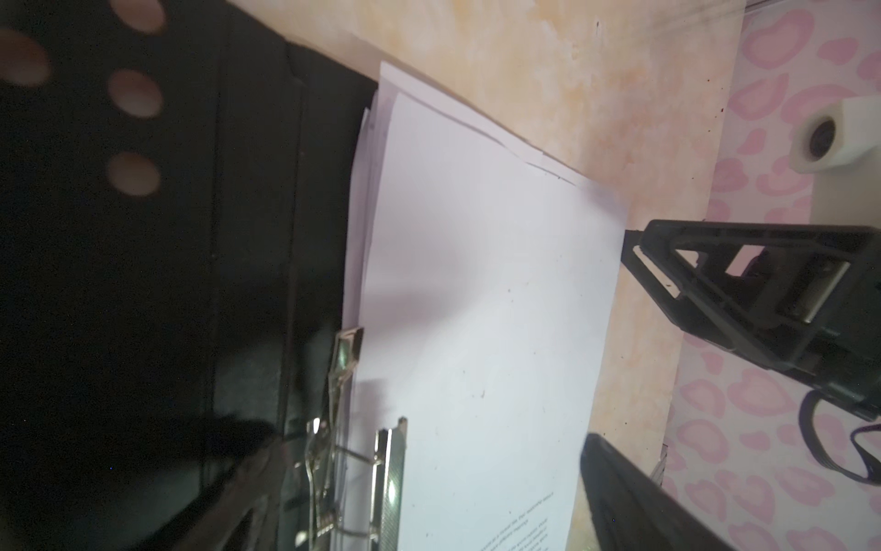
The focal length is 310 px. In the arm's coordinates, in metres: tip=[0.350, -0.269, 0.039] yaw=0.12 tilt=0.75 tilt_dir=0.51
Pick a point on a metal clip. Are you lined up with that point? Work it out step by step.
Metal clip: at (386, 476)
Where the gripper would land if lowered vertically: (377, 408)
Offset right in the picture ≈ 0.000 m
Offset up in the picture ≈ -0.025 m
Picture right, in the arm's axes = (cos(yaw), sin(yaw)) = (cos(0.12), sin(0.12)) = (0.993, 0.120)
Picture up, in the arm's axes = (-sin(yaw), cos(yaw)) = (-0.120, 0.993)
Move = offset right · picture right + offset up · picture up = 0.000 · (0.993, 0.120) + (-0.025) · (-0.120, 0.993) = (0.003, -0.025) m
New position = tip + move = (0.350, -0.269) + (0.003, -0.025) = (0.353, -0.294) m
Length of the move = √(0.003² + (-0.025)²) = 0.025 m
Lined up (within 0.02 m)? 0.025 ≥ 0.02, so no
